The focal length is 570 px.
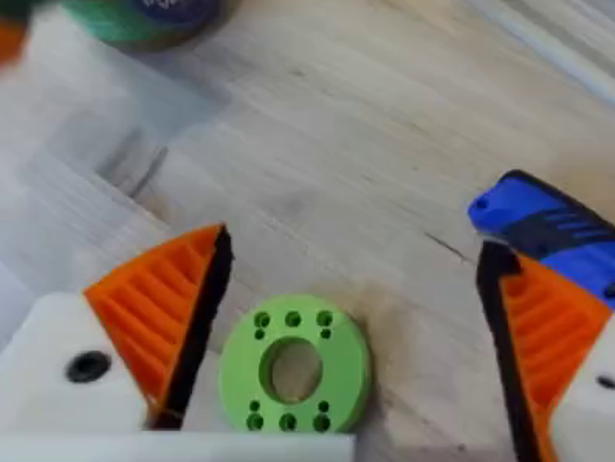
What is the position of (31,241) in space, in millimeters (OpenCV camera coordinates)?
(-200, 7, 427)

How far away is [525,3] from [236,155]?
22.7cm

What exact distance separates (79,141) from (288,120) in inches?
6.62

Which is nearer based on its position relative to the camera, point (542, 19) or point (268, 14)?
point (542, 19)

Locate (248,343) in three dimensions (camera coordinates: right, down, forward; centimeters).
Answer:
(-3.4, 6.6, 33.8)

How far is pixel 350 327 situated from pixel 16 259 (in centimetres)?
25.8

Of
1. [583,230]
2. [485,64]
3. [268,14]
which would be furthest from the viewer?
[268,14]

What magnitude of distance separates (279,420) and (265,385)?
0.022 m

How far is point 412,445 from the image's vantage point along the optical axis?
0.312 metres

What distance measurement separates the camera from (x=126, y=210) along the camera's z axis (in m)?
0.415

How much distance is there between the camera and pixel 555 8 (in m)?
0.362

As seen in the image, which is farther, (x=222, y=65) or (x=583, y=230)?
(x=222, y=65)

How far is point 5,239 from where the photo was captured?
17.06 inches

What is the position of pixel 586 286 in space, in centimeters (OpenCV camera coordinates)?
(14.4, 2.8, 28.6)

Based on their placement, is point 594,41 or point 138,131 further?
point 138,131

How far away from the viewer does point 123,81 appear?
459 mm

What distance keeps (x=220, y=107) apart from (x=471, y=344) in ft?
0.810

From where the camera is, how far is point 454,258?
1.121ft

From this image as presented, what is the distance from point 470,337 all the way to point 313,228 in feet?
0.393

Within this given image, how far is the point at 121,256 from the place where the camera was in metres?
0.403

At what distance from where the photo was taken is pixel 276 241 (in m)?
0.377

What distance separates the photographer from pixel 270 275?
1.211 ft

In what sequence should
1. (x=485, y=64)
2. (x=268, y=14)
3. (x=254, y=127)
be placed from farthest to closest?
(x=268, y=14) → (x=254, y=127) → (x=485, y=64)
